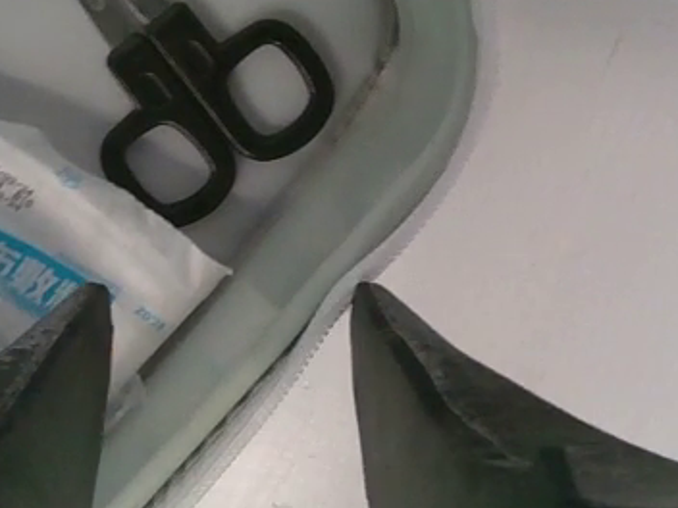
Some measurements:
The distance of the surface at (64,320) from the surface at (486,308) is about 14.9 cm.
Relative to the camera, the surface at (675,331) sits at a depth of 24.8 cm.
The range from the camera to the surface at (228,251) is 21.9 cm.
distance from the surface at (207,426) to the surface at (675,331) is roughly 14.9 cm
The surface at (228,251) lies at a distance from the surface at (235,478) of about 7.5 cm.
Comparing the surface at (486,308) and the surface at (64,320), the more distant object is the surface at (486,308).
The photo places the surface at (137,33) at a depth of 19.9 cm.
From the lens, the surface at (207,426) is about 15.9 cm away.
